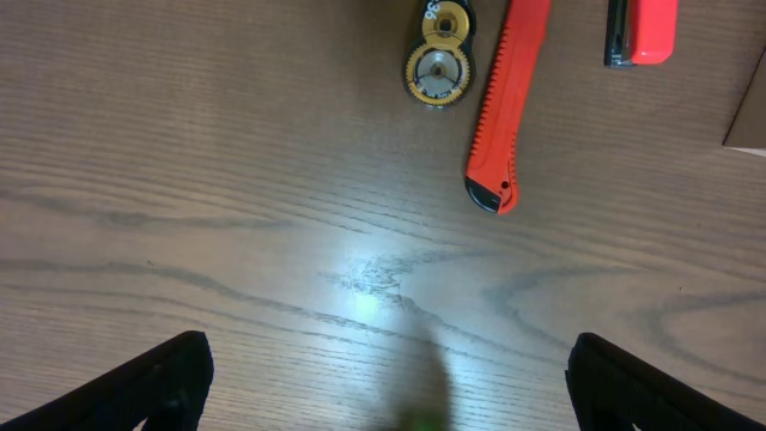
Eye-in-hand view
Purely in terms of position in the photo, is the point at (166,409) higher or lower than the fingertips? Lower.
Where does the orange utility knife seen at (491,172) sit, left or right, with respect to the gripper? Right.
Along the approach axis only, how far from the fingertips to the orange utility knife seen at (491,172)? 17.1cm.
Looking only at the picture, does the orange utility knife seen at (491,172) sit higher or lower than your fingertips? Higher.
